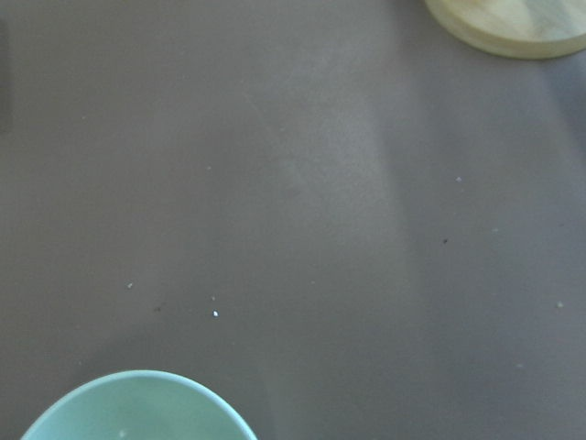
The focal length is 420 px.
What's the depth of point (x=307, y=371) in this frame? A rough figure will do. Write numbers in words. twenty-three centimetres
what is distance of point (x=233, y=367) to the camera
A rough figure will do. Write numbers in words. twenty-three centimetres
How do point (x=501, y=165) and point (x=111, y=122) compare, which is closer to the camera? point (x=501, y=165)
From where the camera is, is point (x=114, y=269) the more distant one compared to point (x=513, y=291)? yes
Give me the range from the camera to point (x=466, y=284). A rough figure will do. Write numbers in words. twenty-three centimetres
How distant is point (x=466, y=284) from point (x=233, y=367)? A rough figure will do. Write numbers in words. fourteen centimetres
